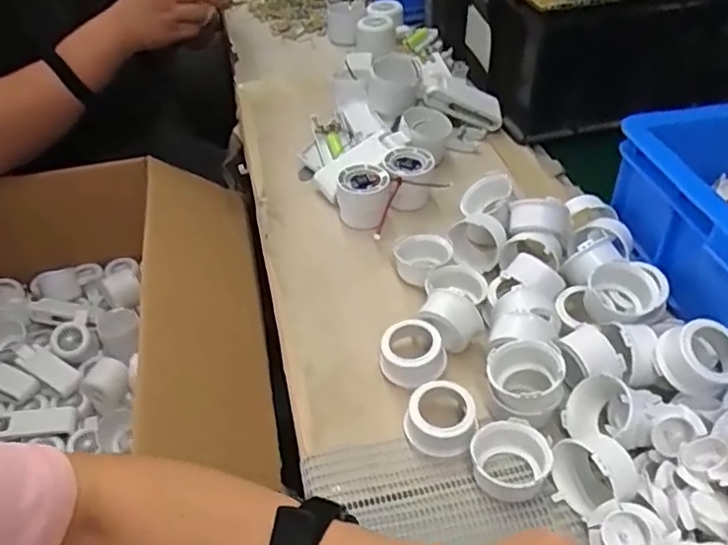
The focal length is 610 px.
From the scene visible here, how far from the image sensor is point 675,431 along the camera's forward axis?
1.367ft

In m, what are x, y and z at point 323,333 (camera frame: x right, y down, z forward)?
(-0.039, 0.059, 0.566)

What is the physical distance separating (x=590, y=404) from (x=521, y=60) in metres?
0.47

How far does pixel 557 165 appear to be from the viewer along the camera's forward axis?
70.6 cm

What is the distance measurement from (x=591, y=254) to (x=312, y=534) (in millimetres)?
365

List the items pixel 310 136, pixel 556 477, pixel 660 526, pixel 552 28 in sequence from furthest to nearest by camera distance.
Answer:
pixel 310 136 → pixel 552 28 → pixel 556 477 → pixel 660 526

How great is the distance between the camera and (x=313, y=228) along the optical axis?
65.3 centimetres

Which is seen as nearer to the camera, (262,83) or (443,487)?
(443,487)

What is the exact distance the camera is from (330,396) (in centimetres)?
49.4

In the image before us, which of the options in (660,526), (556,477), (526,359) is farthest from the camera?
(526,359)

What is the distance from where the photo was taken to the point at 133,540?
30.5cm

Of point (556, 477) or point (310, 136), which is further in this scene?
point (310, 136)

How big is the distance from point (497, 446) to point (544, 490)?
0.04 meters

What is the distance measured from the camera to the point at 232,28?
40.81 inches

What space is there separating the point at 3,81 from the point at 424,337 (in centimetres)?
69.6

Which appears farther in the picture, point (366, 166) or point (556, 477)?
point (366, 166)

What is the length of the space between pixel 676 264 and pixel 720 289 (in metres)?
0.04

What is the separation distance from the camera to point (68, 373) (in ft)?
2.69

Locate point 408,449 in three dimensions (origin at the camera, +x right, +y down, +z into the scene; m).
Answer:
(0.032, 0.131, 0.444)

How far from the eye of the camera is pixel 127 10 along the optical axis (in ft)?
2.79

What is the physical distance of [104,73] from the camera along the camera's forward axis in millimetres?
998

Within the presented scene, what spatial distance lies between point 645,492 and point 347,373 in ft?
0.80

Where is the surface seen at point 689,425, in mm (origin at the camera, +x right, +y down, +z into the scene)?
(218, 104, 412)
